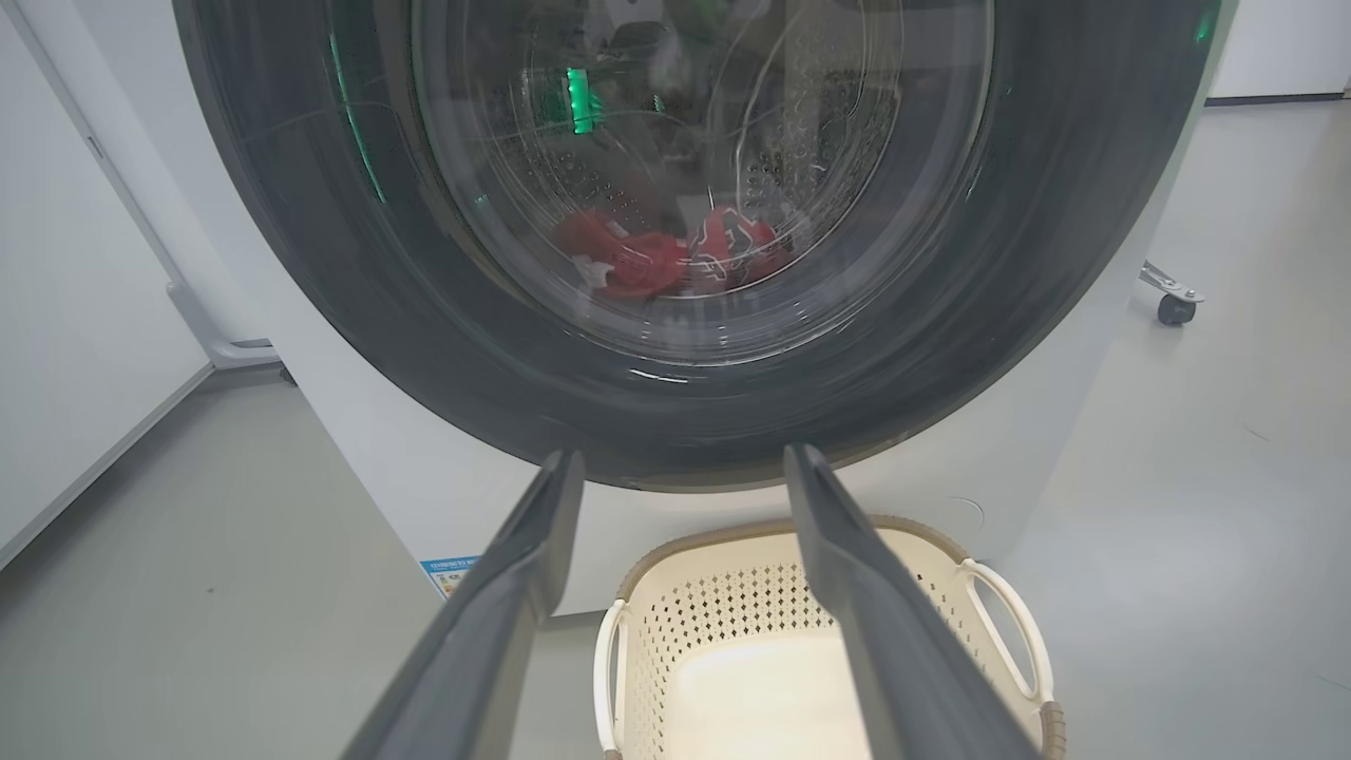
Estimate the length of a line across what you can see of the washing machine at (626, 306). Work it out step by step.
Actual size: about 54.9 cm
Endpoints: (257, 306), (1123, 306)
Size in pixels = 1123 - 257 = 866 px
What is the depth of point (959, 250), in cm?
29.2
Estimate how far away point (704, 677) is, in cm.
45.7
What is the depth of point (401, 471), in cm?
38.2
